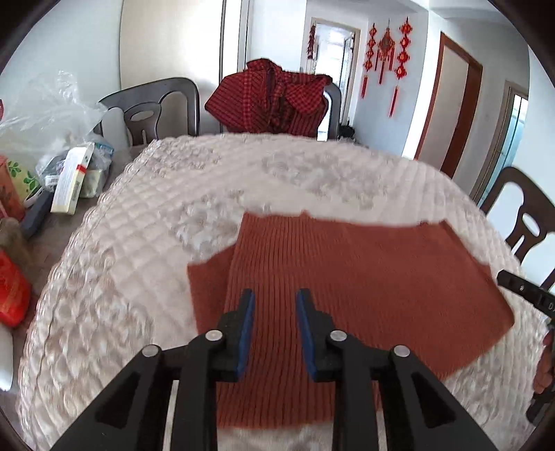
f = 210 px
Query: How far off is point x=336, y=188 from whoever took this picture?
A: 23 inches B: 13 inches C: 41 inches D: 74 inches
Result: B
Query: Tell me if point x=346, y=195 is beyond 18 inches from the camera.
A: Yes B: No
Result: B
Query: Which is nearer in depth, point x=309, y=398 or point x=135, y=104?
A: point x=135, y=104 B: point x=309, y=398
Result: B
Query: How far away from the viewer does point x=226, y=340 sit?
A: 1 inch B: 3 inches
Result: B
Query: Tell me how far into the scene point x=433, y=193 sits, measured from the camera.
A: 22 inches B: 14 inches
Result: B
